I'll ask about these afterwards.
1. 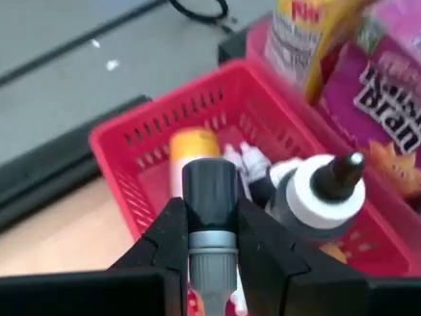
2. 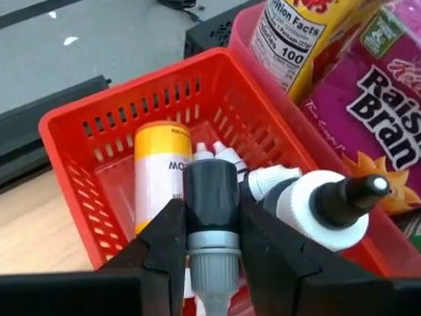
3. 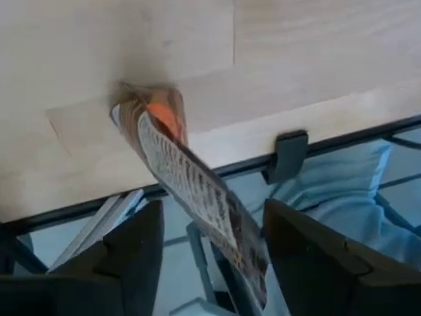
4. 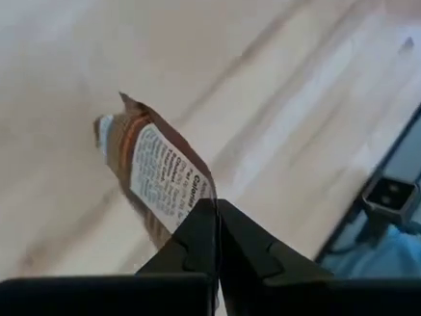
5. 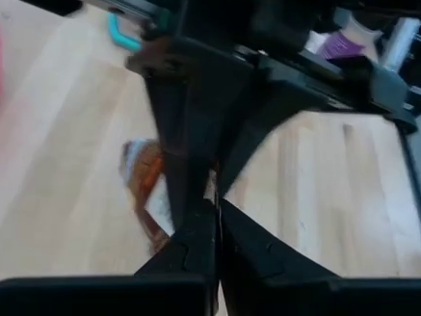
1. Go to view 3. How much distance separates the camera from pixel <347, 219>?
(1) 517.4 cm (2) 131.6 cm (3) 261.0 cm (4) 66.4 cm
(4)
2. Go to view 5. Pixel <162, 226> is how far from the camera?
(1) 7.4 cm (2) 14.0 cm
(2)
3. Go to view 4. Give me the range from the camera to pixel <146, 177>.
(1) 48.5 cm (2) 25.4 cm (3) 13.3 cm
(3)
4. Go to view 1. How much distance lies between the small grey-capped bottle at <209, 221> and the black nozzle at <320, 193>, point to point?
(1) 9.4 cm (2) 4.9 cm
(2)
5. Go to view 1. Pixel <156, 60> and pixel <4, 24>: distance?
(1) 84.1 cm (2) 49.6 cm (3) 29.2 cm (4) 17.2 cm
(1)
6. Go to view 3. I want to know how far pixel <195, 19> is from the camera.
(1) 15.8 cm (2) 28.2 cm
(1)
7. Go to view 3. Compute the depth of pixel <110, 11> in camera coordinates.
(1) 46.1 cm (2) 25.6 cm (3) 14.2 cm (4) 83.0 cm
(3)
